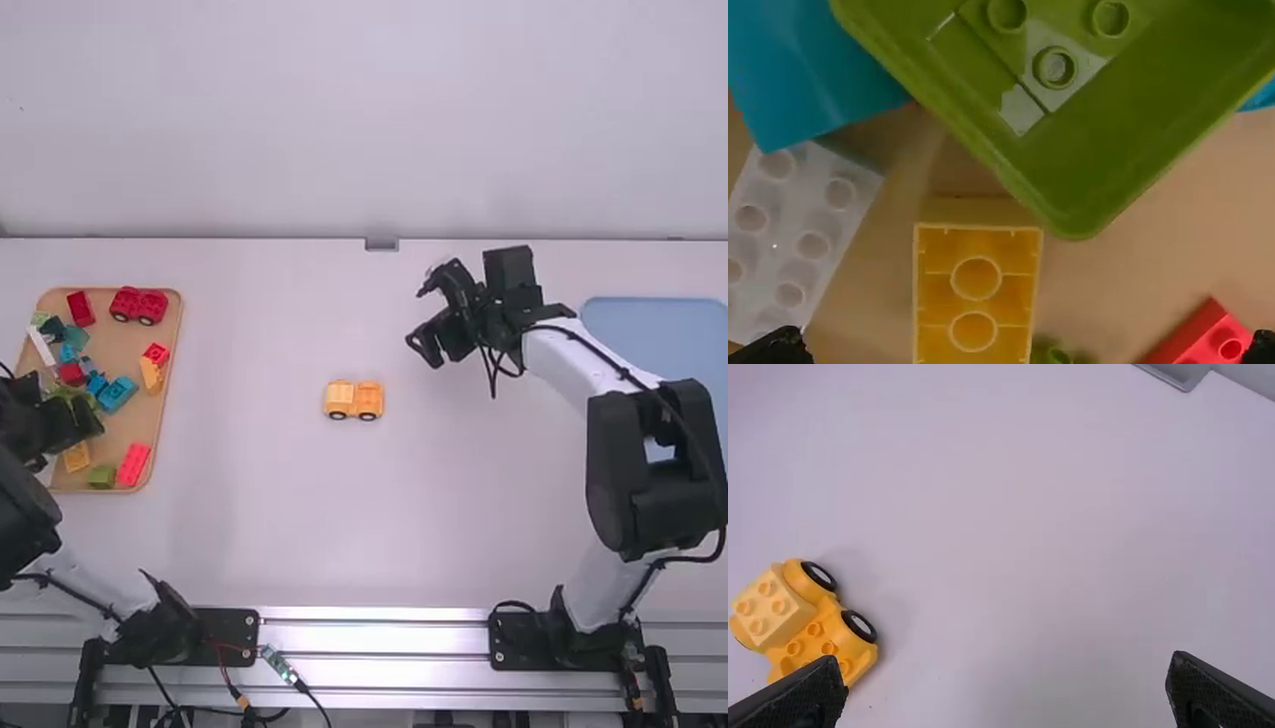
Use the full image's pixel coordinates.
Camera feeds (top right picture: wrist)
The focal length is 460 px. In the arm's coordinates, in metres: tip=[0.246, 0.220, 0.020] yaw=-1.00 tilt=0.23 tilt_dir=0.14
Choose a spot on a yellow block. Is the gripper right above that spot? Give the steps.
Yellow block: at (975, 304)
Spot straight below the gripper: (1015, 293)
Offset right in the picture ≈ -0.011 m
Offset up in the picture ≈ -0.002 m
Picture right, in the arm's axes = (cos(yaw), sin(yaw)) = (cos(-1.00), sin(-1.00)) = (0.540, -0.841)
Picture up, in the arm's axes = (-sin(yaw), cos(yaw)) = (0.841, 0.540)
Move = offset right × picture right + offset up × picture up = -0.011 × (0.540, -0.841) + (-0.002) × (0.841, 0.540) = (-0.008, 0.008) m
Goal = tip + move = (0.246, 0.220) + (-0.008, 0.008) = (0.238, 0.228) m
Distance to move = √((-0.008)² + 0.008²) = 0.011 m
Lined up (within 0.02 m)? 0.011 < 0.02, so yes
